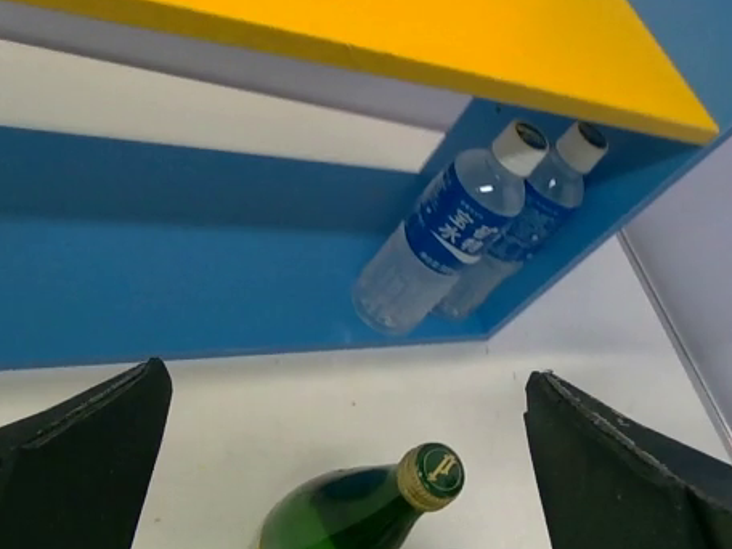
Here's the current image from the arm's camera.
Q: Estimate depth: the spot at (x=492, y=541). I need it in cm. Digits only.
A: 47.3
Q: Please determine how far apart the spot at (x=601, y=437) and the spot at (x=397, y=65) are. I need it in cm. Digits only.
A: 21.0
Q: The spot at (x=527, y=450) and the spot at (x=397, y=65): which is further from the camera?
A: spot at (x=527, y=450)
